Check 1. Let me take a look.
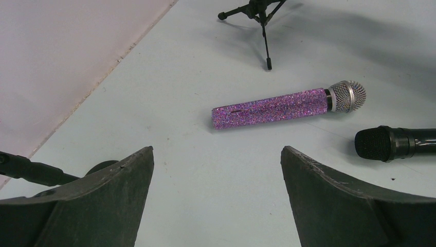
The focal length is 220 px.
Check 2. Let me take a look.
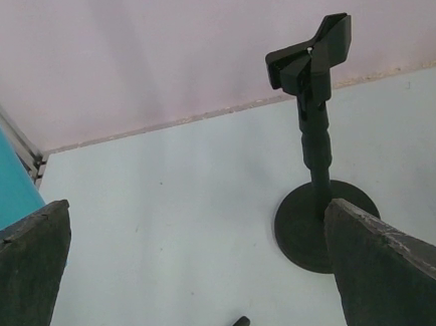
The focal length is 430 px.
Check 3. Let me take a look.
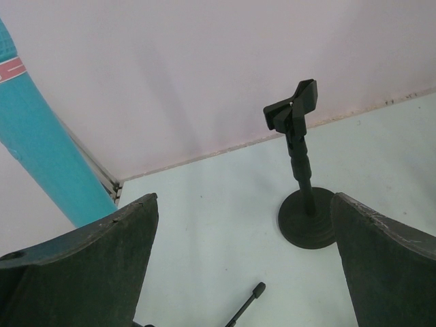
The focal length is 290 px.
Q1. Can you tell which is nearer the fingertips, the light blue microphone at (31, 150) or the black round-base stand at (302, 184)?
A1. light blue microphone

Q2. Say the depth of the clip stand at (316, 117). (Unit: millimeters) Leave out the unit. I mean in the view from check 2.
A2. 337

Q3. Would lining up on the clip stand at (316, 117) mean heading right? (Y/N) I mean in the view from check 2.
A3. Y

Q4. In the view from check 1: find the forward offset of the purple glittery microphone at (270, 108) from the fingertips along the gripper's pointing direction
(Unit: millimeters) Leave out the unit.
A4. 162

